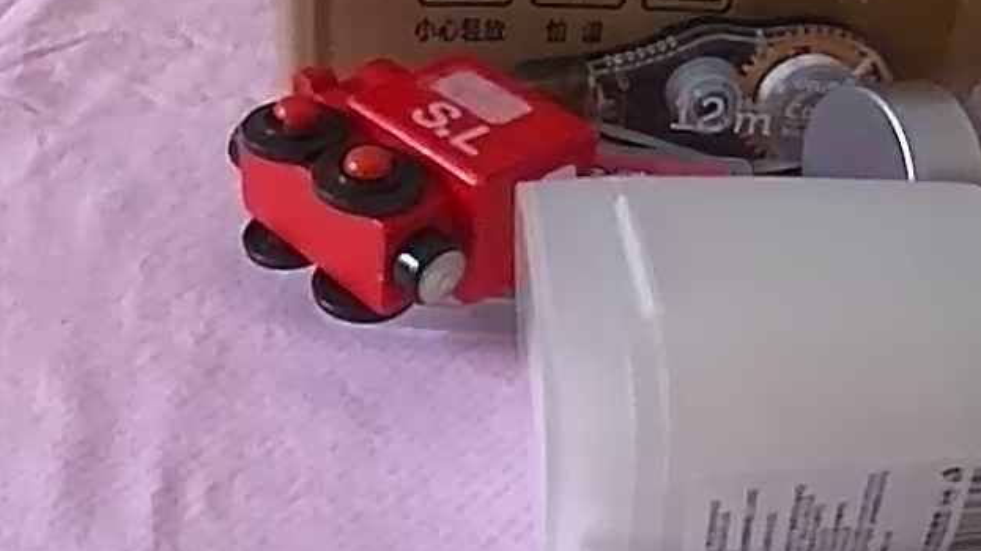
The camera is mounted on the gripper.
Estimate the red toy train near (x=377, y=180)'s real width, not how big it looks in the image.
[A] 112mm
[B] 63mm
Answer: B
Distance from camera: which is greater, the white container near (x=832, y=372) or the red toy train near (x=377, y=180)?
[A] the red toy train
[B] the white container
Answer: A
